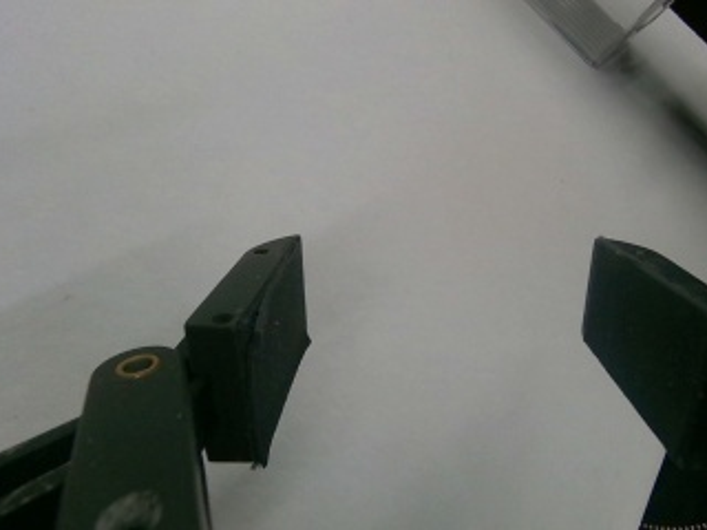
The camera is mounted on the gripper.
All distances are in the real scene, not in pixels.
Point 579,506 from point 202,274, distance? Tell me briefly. distance from point 579,506 to point 202,274 is roughly 157 millimetres
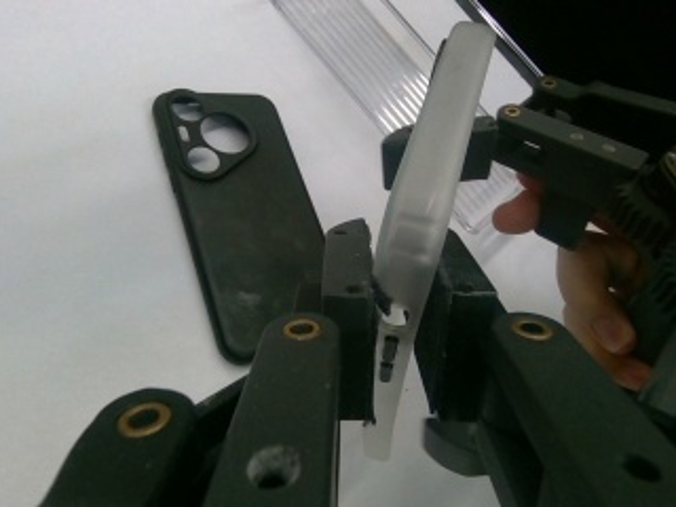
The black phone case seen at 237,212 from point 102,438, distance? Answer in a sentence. distance from the black phone case seen at 237,212 to point 102,438 is roughly 205 millimetres
